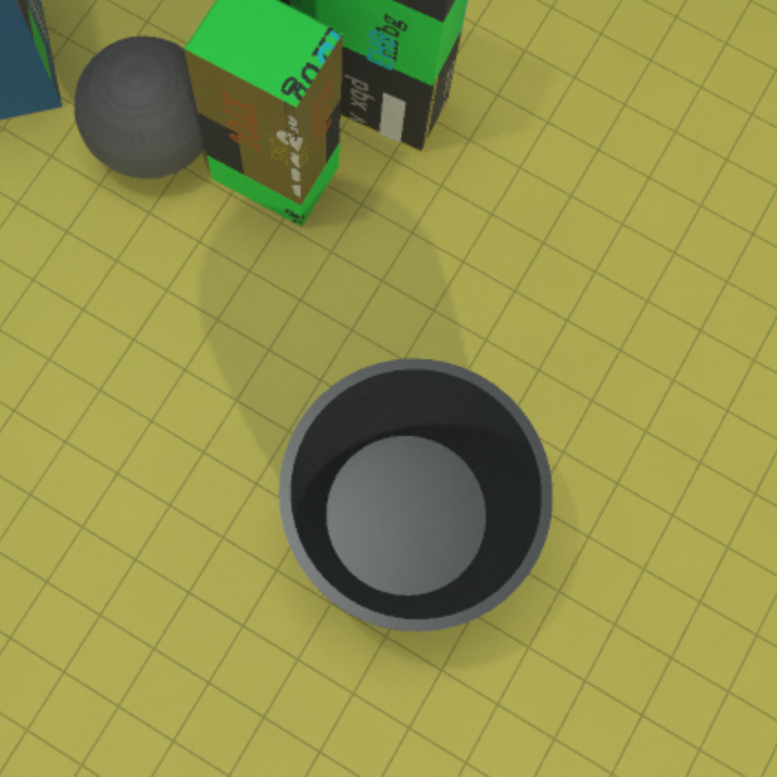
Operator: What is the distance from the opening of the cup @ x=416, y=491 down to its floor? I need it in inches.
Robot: About 1.6 in.
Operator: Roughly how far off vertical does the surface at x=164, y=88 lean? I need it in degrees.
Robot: About 66 deg.
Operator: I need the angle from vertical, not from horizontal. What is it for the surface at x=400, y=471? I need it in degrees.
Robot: About 90 deg.
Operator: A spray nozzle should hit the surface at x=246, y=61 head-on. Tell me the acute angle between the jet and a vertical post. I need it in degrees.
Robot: About 0 deg.
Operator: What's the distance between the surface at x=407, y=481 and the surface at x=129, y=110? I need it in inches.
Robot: About 4.9 in.
